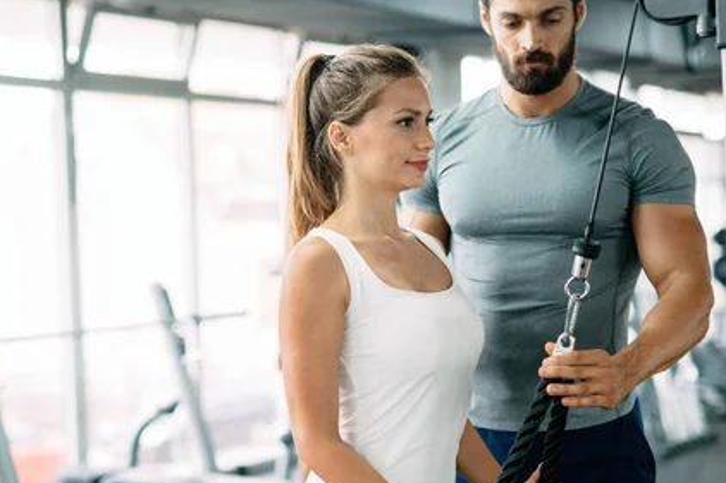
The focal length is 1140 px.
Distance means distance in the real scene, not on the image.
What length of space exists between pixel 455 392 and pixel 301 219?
0.98 feet

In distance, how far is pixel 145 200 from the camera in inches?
245

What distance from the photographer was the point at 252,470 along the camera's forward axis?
6.28 meters

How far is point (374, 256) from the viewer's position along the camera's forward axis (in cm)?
136

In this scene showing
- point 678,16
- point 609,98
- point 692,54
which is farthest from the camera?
point 692,54

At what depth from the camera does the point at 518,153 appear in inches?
64.6

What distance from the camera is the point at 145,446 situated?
21.1 ft

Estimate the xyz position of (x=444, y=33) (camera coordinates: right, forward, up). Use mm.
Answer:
(496, 6936, 1265)

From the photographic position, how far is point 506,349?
1666 millimetres

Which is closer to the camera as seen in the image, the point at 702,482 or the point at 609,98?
the point at 609,98

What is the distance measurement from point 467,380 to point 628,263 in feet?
1.25

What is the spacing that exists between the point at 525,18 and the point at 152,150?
4.94 m

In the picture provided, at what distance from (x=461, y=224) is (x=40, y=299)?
171 inches

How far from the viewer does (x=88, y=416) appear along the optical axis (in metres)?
5.74

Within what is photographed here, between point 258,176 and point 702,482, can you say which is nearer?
point 702,482

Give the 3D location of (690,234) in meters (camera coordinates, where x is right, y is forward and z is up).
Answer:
(0.45, 1.58, 0.01)

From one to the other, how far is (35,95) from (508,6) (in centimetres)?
442

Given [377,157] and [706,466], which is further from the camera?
[706,466]

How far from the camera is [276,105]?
22.7ft

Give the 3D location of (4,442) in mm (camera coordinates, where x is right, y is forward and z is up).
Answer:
(-1210, 3793, -679)

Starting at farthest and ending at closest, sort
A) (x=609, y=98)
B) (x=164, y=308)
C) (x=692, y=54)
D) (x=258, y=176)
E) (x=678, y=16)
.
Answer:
(x=692, y=54), (x=258, y=176), (x=164, y=308), (x=609, y=98), (x=678, y=16)

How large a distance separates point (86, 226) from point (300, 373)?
4.78 m

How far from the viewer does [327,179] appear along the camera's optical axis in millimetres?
1454
